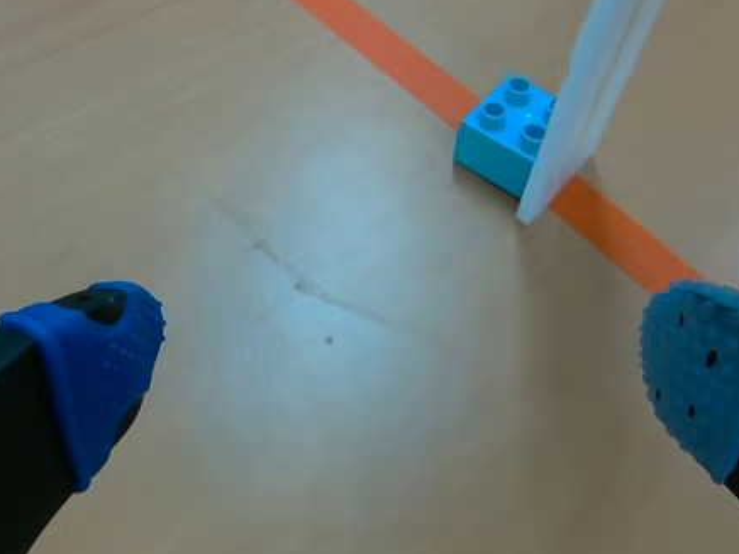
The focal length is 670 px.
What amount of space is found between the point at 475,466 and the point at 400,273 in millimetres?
64

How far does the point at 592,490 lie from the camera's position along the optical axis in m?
0.18

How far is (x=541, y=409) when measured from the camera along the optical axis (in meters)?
0.19

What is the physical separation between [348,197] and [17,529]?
0.529 ft

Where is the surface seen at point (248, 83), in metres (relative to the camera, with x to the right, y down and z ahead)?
(-0.046, -0.074, 0.253)

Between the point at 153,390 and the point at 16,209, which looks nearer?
the point at 153,390

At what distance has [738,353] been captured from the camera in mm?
92

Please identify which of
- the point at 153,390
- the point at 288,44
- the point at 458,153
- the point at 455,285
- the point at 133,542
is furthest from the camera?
the point at 288,44

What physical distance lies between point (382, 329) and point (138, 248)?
0.272 feet

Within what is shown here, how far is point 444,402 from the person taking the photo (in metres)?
0.19

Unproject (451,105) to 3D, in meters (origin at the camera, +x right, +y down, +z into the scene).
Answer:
(0.031, -0.065, 0.254)

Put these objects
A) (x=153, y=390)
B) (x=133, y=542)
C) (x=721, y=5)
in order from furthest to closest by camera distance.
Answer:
1. (x=721, y=5)
2. (x=153, y=390)
3. (x=133, y=542)

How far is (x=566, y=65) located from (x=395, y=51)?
0.07 meters

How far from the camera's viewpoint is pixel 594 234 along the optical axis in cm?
22.7

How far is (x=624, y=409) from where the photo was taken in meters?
0.20

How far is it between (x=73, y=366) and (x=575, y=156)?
176mm

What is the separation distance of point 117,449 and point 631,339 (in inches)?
6.07

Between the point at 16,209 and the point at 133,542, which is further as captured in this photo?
the point at 16,209

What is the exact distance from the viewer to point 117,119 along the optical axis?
24.1 centimetres

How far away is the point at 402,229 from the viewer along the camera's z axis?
0.22 metres

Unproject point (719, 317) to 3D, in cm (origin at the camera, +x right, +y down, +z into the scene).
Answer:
(5.0, 0.6, 9.6)

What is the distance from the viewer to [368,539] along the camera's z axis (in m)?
0.17

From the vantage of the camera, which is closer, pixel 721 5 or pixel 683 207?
pixel 683 207
